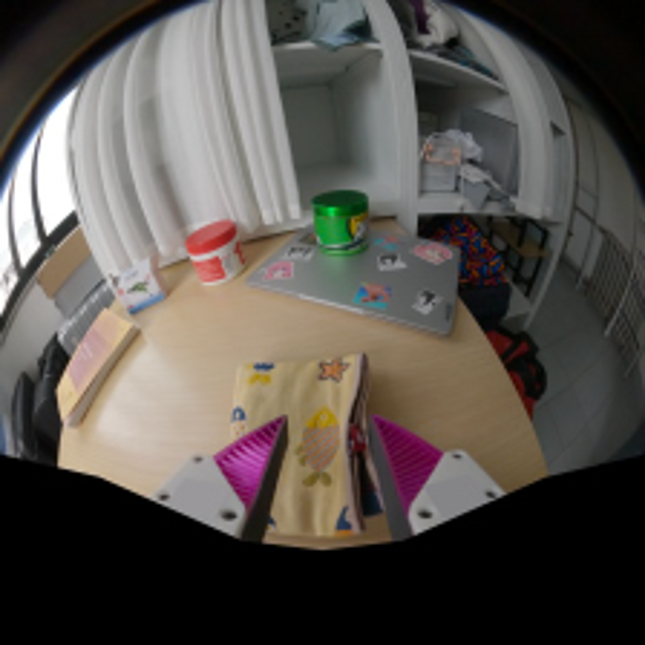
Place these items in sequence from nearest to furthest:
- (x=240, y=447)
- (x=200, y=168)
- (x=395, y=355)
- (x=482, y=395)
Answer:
(x=240, y=447), (x=482, y=395), (x=395, y=355), (x=200, y=168)

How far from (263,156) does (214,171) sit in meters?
0.097

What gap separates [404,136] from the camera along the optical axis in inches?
15.65

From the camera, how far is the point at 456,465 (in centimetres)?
8.3

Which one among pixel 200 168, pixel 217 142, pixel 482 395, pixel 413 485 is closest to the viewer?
pixel 413 485

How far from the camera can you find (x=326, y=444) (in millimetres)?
201

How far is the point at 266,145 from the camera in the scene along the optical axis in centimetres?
34.3

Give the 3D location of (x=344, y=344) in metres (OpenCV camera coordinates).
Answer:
(0.025, 0.026, 0.294)

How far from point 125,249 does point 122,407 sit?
0.338m

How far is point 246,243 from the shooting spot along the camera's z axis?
1.676 feet

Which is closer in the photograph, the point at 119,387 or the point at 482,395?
the point at 482,395

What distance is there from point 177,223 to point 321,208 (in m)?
0.309

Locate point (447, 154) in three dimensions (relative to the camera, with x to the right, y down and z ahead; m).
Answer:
(0.299, -0.402, 0.445)

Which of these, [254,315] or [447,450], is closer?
[447,450]

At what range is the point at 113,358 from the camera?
306mm

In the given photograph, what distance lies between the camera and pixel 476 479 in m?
0.069

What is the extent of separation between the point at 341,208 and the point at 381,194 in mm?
249

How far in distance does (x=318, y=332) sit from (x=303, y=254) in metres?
0.166

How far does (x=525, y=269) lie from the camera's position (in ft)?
4.008

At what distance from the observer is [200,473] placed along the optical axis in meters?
0.080

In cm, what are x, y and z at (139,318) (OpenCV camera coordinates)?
(-35.4, -0.7, 39.2)

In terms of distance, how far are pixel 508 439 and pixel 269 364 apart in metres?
0.271

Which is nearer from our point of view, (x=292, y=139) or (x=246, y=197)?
(x=246, y=197)
